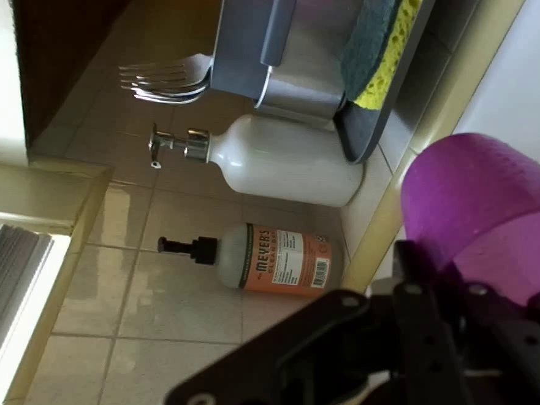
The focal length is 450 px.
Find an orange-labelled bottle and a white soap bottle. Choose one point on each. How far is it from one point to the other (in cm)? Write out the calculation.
Orange-labelled bottle: at (282, 261), depth ≈ 45.4 cm
White soap bottle: at (292, 161), depth ≈ 43.7 cm
Gap in the image plane ≈ 9.9 cm
Depth gap = 45.4 − 43.7 = 1.7 cm
Total distance = √(gap in the image plane² + depth gap²) = √(9.9² + 1.7²) = 10.0 cm
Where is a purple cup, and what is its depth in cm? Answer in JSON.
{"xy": [485, 183], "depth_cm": 14.5}
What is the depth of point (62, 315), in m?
0.404
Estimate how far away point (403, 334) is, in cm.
9.9
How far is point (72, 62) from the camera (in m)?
0.612
